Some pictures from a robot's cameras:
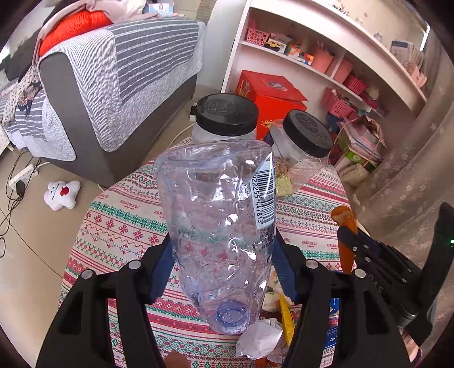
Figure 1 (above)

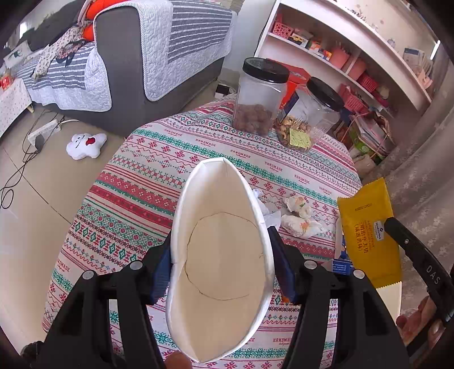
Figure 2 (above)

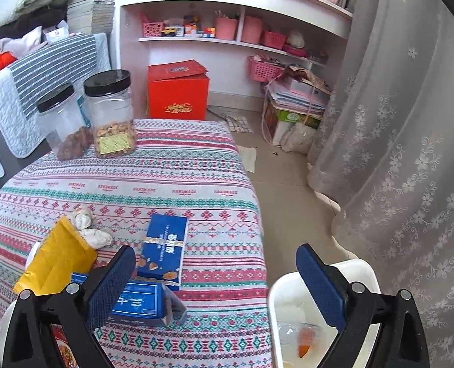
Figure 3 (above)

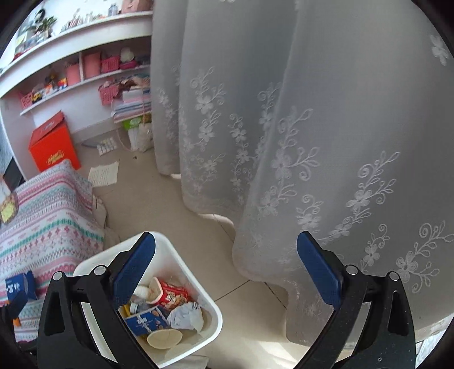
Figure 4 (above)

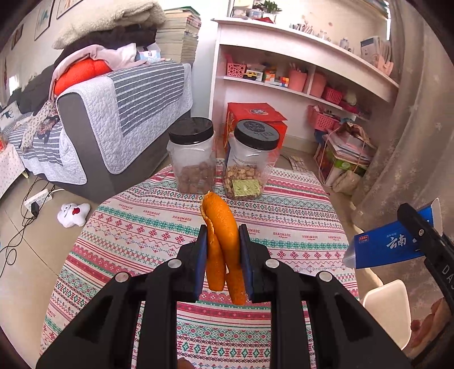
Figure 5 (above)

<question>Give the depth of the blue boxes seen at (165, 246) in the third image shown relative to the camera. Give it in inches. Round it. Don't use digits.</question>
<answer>Ten inches.</answer>
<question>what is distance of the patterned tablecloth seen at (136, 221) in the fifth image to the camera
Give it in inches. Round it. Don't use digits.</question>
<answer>Thirteen inches.</answer>
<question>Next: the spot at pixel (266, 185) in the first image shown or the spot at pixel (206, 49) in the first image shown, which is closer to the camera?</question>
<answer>The spot at pixel (266, 185) in the first image shown.</answer>
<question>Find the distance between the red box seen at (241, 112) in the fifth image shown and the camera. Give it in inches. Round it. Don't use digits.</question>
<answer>Thirty-four inches.</answer>
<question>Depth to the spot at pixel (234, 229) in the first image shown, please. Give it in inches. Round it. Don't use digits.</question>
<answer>Four inches.</answer>
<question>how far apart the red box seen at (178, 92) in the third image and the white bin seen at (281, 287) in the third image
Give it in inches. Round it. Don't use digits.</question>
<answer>Thirty-one inches.</answer>
